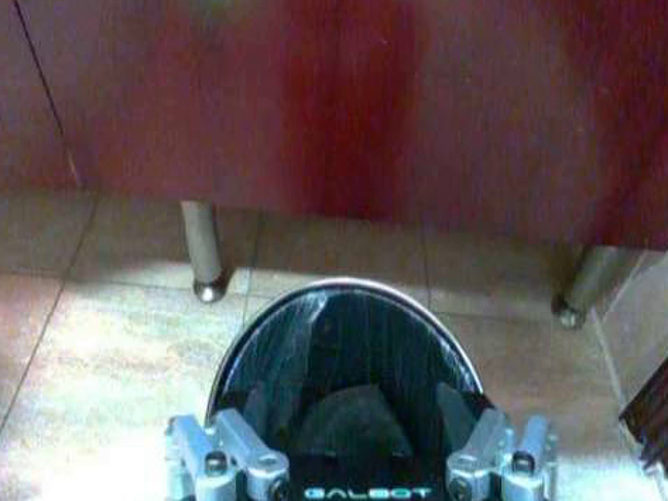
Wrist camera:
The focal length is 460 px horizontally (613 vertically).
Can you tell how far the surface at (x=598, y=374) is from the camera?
The camera is 27.2 in from the surface at (x=598, y=374).
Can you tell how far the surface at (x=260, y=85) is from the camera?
The camera is 18.9 in from the surface at (x=260, y=85).
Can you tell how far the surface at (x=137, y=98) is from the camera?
The camera is 19.4 in from the surface at (x=137, y=98).
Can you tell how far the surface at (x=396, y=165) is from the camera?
The camera is 21.0 in from the surface at (x=396, y=165).
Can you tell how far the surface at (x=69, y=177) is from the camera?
The camera is 22.1 in from the surface at (x=69, y=177).
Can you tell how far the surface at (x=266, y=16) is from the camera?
The camera is 17.2 in from the surface at (x=266, y=16).
